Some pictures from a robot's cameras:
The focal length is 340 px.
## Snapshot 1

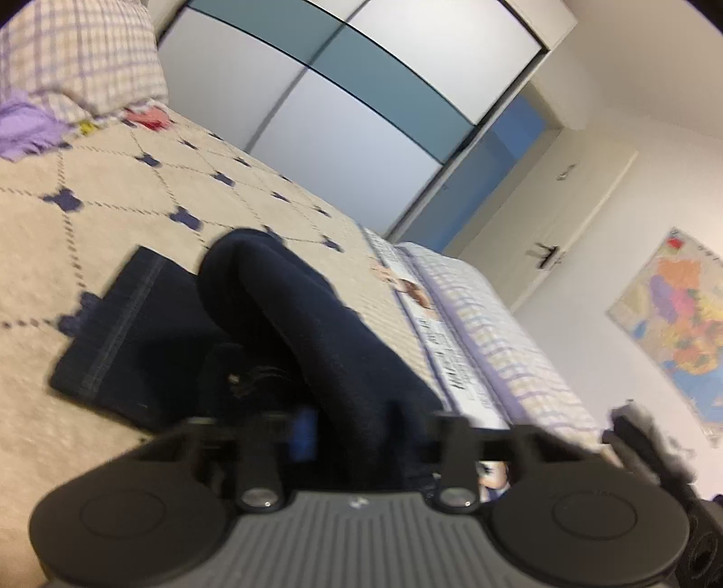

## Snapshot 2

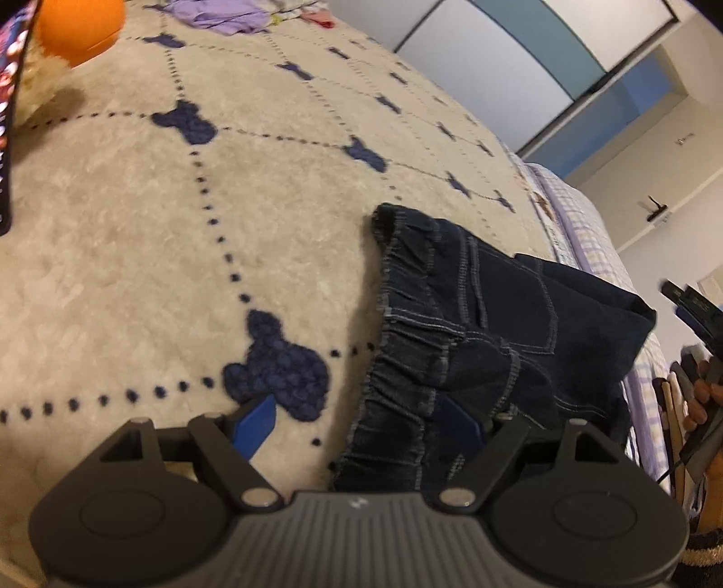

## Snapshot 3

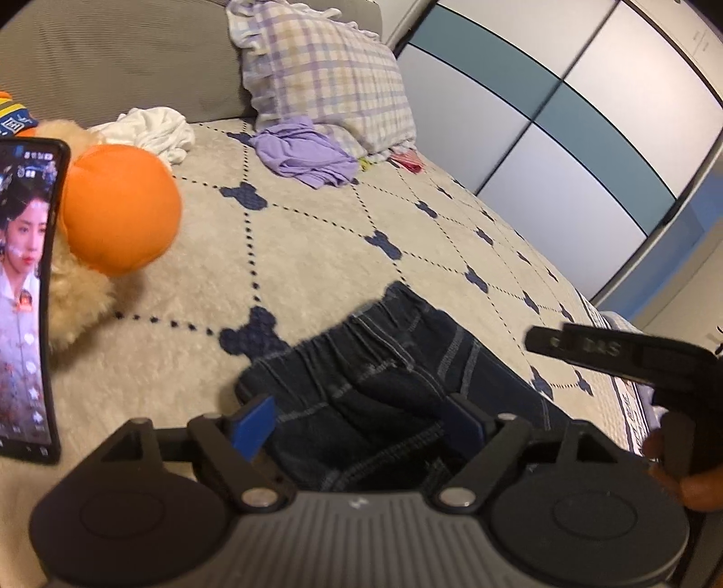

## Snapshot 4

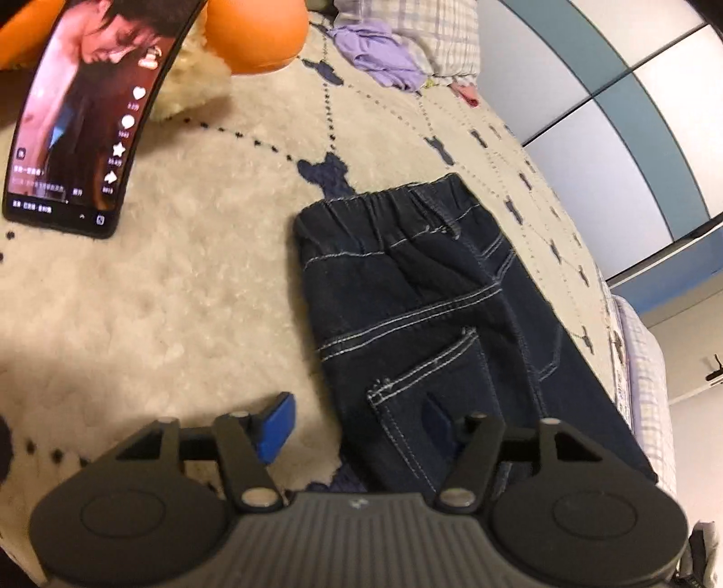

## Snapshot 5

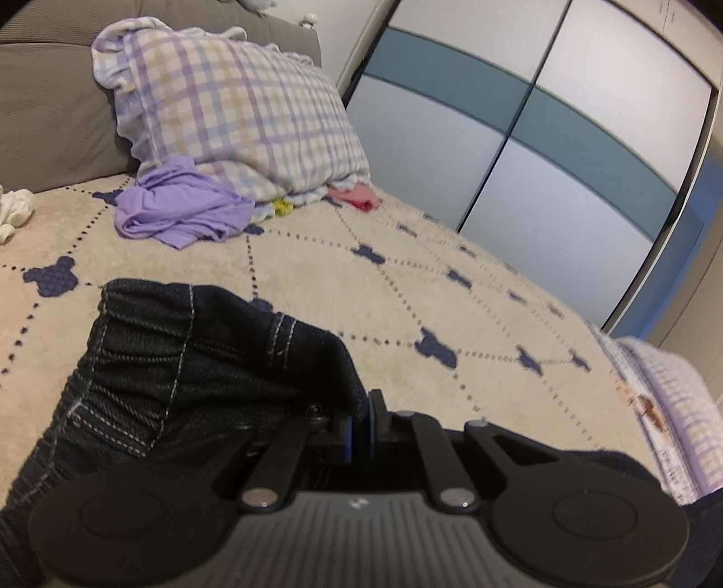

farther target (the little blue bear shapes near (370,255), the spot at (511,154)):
The spot at (511,154)
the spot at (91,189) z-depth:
0.335 m
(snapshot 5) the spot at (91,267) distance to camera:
0.235 m
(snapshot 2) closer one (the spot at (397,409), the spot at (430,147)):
The spot at (397,409)
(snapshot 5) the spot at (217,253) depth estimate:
0.350 m
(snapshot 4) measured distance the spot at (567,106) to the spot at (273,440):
1.765 m
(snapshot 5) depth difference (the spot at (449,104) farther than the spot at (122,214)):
0.907 m
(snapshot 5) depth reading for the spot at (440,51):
1.120 m
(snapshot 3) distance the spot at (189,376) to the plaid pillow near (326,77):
0.573 m
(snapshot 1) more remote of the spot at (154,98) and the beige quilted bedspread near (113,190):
The spot at (154,98)
